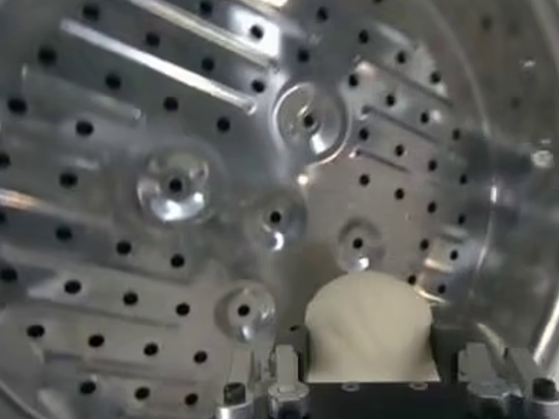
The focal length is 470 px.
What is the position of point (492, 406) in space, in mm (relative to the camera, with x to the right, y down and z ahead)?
(66, 61, 134)

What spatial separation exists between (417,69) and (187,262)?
0.533ft

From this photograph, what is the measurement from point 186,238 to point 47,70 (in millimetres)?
90

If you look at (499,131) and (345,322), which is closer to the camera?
(345,322)

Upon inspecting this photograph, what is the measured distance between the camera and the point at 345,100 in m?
0.250

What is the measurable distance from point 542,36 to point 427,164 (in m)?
0.092

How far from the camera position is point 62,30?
0.677 ft

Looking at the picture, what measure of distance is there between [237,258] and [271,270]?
2.0cm

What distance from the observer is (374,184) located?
0.861ft

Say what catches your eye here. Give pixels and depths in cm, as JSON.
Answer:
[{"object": "baozi", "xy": [370, 329], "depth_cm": 21.2}, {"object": "perforated tray", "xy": [177, 188], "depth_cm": 23.1}]

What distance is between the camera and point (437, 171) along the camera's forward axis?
0.273 metres

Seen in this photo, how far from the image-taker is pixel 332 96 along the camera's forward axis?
0.247 meters

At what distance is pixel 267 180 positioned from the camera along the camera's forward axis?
244 millimetres

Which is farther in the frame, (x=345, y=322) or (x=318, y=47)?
(x=318, y=47)

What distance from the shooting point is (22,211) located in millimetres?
213

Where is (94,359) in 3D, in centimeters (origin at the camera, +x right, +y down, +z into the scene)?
(-8.6, 7.2, 23.4)

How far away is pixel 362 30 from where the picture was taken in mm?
246

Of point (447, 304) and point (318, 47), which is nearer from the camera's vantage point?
point (318, 47)
